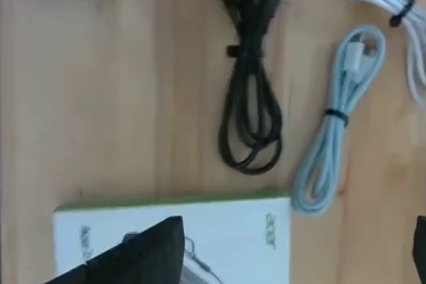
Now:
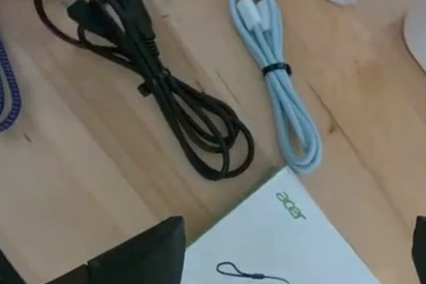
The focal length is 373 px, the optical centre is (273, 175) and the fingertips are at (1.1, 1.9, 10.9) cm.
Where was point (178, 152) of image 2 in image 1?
[216, 121]
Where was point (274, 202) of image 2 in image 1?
[261, 219]
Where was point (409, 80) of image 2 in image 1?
[417, 199]
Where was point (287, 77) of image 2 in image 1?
[342, 129]
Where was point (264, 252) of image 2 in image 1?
[224, 252]
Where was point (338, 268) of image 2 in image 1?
out of view
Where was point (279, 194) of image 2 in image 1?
[269, 215]
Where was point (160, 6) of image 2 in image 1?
out of view
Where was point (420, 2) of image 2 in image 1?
out of view
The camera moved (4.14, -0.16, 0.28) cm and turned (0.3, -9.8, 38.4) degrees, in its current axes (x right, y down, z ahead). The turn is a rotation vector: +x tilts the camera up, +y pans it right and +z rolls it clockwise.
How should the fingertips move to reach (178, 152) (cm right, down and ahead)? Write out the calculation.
Match in image 1: (216, 121)
Lens distortion: small
With the camera's turn undone = (216, 121) rotated by (-0.3, 9.8, -38.4) degrees = (256, 150)
Shift in x = 256 - 178 = 78 px
Pixels from centre = 256 - 273 = -17 px
Depth = (focal length * move right - pixels from centre * move ahead) / shift = (373 * 4.14 - (-17) * 0.28) / 78 = (1544.22 - (-4.76)) / 78 = 1548.98 / 78 = 19.9 cm
Right of the camera = (x - centre x) * depth / focal length = (178 - 273) * 19.9 / 373 = -5.1 cm
Down from the camera = (y - centre y) * depth / focal length = (152 - 175) * 19.9 / 373 = -1.2 cm
From the fingertips = (right, down, depth) - fingertips = (-5.1, -1.2, 19.9) - (1.1, 1.9, 10.9) = (-6.2, -3.1, 9.0) cm
If I closed now, would that point be between the fingertips? no
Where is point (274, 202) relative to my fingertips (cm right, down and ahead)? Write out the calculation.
Match in image 1: (261, 219)
Lens distortion: small
With the camera's turn undone = (261, 219) rotated by (-0.3, 9.8, -38.4) degrees = (352, 199)
Shift in x = 352 - 274 = 78 px
Pixels from centre = 352 - 273 = 79 px
Depth = (focal length * move right - pixels from centre * move ahead) / shift = (373 * 4.14 - 79 * 0.28) / 78 = (1544.22 - 22.12) / 78 = 1522.1 / 78 = 19.5 cm
Right of the camera = (x - centre x) * depth / focal length = (274 - 273) * 19.5 / 373 = 0.1 cm
Down from the camera = (y - centre y) * depth / focal length = (202 - 175) * 19.5 / 373 = 1.4 cm
From the fingertips = (right, down, depth) - fingertips = (0.1, 1.4, 19.5) - (1.1, 1.9, 10.9) = (-1.0, -0.5, 8.6) cm
If I closed now, would that point be between the fingertips? no
